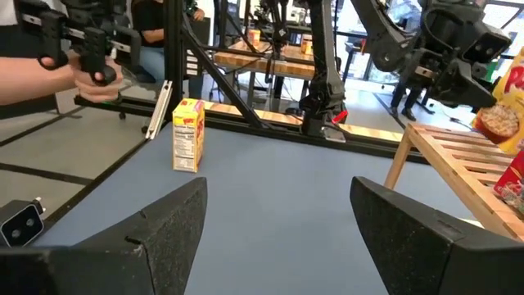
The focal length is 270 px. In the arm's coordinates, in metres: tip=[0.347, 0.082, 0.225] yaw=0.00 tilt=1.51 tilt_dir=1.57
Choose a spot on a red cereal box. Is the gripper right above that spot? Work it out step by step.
Red cereal box: pixel (508, 188)
Spot straight below the gripper: below the picture
Offset right in the picture ≈ 0.218 m
Offset up in the picture ≈ 0.106 m
Picture right, in the arm's axes = (cos(yaw), sin(yaw)) = (cos(0.00), sin(0.00)) = (1.000, 0.000)
Picture up, in the arm's axes = (-sin(yaw), cos(yaw)) = (0.000, 1.000)
Move = offset right · picture right + offset up · picture up = 0.218 · (1.000, 0.000) + 0.106 · (0.000, 1.000) = (0.218, 0.106) m
New position = tip + move = (0.347, 0.082) + (0.218, 0.106) = (0.565, 0.188) m
Length of the move = √(0.218² + 0.106²) = 0.242 m
Lined up (within 0.02 m)? 0.242 ≥ 0.02, so no
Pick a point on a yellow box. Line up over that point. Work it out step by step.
Yellow box: pixel (188, 113)
Spot straight below the gripper: below the picture
Offset right in the picture ≈ -0.127 m
Offset up in the picture ≈ 0.343 m
Picture right, in the arm's axes = (cos(yaw), sin(yaw)) = (cos(0.00), sin(0.00)) = (1.000, 0.000)
Picture up, in the arm's axes = (-sin(yaw), cos(yaw)) = (0.000, 1.000)
Move = offset right · picture right + offset up · picture up = -0.127 · (1.000, 0.000) + 0.343 · (0.000, 1.000) = (-0.127, 0.343) m
New position = tip + move = (0.347, 0.082) + (-0.127, 0.343) = (0.220, 0.425) m
Length of the move = √((-0.127)² + 0.343²) = 0.366 m
Already lined up (within 0.02 m)? 0.366 ≥ 0.02, so no
